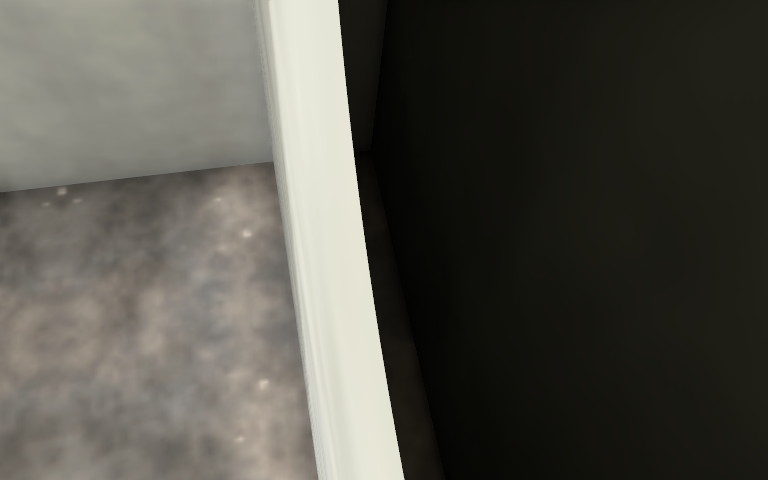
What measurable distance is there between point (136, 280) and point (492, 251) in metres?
0.37

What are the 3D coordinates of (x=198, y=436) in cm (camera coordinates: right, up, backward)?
(-14.9, -15.8, -49.0)

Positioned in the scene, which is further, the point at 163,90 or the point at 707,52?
the point at 163,90

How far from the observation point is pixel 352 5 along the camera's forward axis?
458 millimetres

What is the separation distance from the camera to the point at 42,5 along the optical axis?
406 millimetres

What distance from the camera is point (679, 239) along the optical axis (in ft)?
0.53

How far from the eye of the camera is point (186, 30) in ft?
1.47

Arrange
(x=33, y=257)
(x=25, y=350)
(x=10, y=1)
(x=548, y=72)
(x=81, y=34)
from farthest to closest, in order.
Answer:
(x=33, y=257) > (x=25, y=350) > (x=81, y=34) > (x=10, y=1) > (x=548, y=72)

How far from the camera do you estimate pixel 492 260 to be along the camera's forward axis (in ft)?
1.01

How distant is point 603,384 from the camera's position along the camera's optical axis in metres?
0.21

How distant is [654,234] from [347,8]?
35.1cm

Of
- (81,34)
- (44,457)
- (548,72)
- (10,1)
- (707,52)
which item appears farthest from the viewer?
(44,457)

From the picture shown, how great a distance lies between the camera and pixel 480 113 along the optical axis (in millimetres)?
297

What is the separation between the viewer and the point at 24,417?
486 mm

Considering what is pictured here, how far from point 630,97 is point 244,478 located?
42.1cm

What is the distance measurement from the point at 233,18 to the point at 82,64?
0.394 ft

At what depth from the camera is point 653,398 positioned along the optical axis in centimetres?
18.3

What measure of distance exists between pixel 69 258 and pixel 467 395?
0.38 m

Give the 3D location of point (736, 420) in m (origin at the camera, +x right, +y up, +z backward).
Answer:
(0.086, -0.044, -0.149)

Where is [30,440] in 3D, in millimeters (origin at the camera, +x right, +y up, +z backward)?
(-277, -157, -478)

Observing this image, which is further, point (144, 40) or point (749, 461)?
point (144, 40)

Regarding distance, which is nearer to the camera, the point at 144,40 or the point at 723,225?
the point at 723,225

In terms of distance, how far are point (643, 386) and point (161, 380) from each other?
0.42 m
